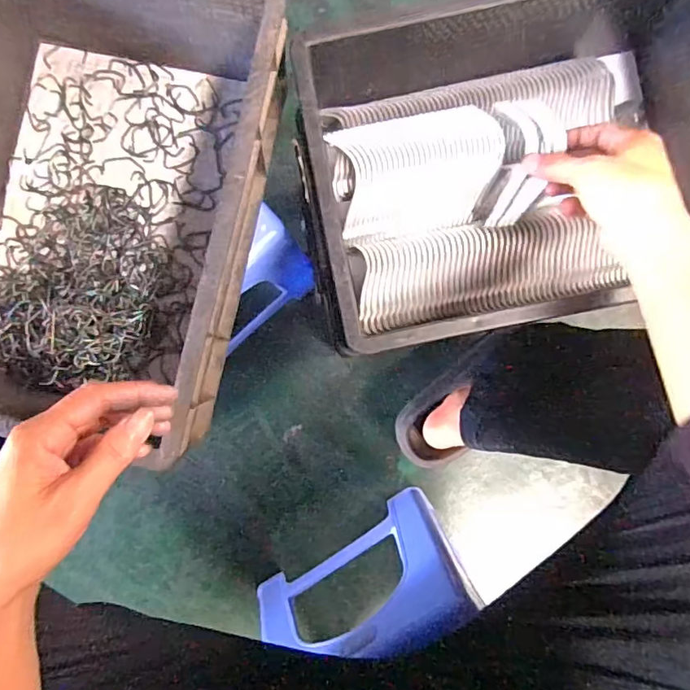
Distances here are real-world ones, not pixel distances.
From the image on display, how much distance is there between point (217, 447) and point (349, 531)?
21.6 centimetres

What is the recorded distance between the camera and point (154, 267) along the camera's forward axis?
44.3 cm

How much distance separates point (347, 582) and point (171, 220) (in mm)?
542

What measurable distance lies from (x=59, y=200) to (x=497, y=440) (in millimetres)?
493

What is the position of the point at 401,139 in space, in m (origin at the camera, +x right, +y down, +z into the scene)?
(0.045, -0.170, 0.441)

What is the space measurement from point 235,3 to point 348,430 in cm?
50.2

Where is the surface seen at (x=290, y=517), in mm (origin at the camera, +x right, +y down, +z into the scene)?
(-77, 242, 709)

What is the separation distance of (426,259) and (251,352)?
304 mm

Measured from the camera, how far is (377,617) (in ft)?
1.600

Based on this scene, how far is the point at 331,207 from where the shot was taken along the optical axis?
15.15 inches

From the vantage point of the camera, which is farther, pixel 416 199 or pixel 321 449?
pixel 321 449

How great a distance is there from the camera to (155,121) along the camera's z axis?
1.466 ft

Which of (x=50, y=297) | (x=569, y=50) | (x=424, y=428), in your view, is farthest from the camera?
(x=424, y=428)

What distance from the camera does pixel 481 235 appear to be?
18.26 inches

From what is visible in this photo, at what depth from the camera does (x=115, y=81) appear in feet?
1.457

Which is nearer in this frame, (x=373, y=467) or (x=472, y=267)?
(x=472, y=267)

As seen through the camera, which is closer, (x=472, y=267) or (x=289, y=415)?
(x=472, y=267)

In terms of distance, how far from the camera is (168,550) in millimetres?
699

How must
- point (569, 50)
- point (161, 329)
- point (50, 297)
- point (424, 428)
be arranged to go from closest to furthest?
point (50, 297) < point (161, 329) < point (569, 50) < point (424, 428)

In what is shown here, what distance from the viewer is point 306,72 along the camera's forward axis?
0.389 meters

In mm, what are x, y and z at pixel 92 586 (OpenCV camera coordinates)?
(-355, 340, 681)

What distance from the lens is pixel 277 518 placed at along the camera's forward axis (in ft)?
2.321

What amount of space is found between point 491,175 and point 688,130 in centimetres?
17.2
